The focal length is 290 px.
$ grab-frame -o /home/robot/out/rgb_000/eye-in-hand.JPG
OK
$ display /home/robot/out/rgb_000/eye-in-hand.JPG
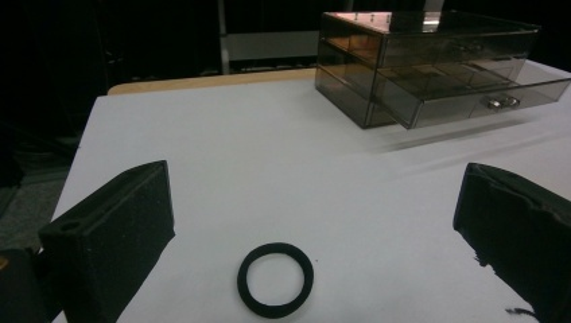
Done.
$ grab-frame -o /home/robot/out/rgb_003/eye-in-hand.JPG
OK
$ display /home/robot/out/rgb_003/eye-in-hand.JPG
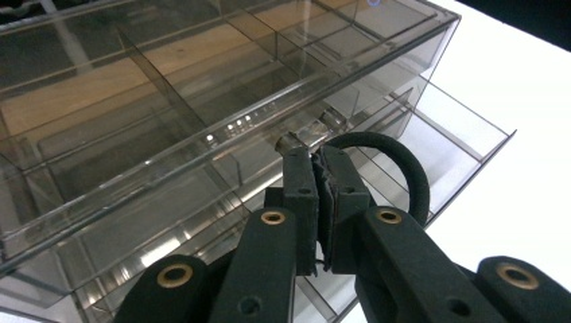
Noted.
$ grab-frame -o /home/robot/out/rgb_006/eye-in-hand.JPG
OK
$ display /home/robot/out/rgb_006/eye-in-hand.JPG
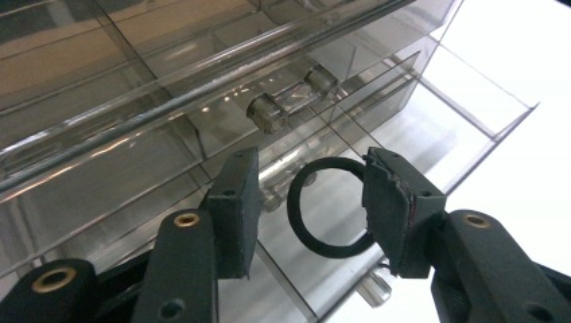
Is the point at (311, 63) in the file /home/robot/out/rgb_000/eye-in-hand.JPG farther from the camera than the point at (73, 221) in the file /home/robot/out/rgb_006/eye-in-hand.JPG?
Yes.
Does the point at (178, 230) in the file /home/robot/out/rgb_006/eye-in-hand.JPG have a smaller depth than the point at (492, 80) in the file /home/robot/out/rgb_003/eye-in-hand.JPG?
Yes.
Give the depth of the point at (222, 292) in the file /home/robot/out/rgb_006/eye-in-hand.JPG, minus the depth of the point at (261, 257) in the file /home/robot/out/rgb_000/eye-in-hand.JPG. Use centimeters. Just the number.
-5.1
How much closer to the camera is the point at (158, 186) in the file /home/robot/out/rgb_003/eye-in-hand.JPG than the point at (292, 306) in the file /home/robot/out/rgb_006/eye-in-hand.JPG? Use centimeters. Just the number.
5.4
